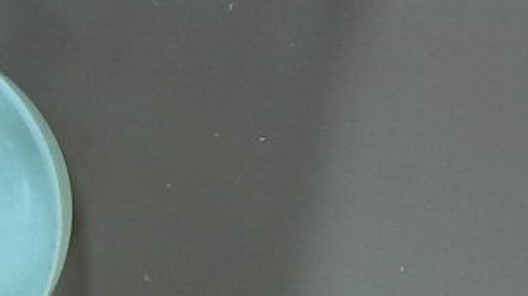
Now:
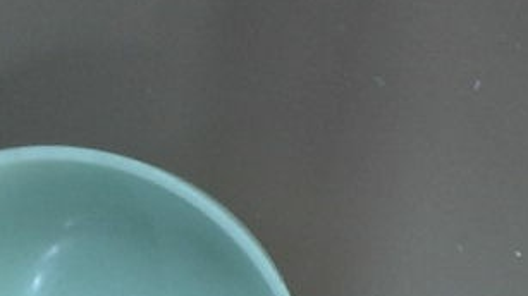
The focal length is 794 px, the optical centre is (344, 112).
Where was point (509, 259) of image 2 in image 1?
[254, 143]
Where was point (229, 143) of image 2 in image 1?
[37, 49]
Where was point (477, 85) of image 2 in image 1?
[230, 6]
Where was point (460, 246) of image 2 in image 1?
[216, 133]
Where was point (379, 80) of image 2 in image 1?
[154, 1]
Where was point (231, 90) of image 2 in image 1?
[40, 8]
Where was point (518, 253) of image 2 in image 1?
[261, 139]
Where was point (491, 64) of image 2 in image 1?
out of view
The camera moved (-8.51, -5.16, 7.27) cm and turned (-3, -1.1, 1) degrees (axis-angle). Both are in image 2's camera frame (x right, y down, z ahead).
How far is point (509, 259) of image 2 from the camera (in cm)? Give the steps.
Same point in image 1: (254, 143)
Lens distortion: small
Corrected for the turn = (254, 143) rotated by (3, 1.1, -1) degrees = (270, 103)
Shift in x = 270 - 509 = -239 px
Pixels from centre = 270 - 344 = -74 px
Depth = (focal length * move right - pixels from centre * move ahead) / shift = (794 * (-8.51) - (-74) * 7.27) / (-239) = (-6756.94 - (-537.98)) / (-239) = -6218.96 / (-239) = 26.0 cm
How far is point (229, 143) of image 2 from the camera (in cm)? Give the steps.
Same point in image 1: (37, 49)
Lens distortion: small
Corrected for the turn = (37, 49) rotated by (3, 1.1, -1) degrees = (51, 13)
Shift in x = 51 - 229 = -178 px
Pixels from centre = 51 - 344 = -293 px
Depth = (focal length * move right - pixels from centre * move ahead) / shift = (794 * (-8.51) - (-293) * 7.27) / (-178) = (-6756.94 - (-2130.11)) / (-178) = -4626.83 / (-178) = 26.0 cm
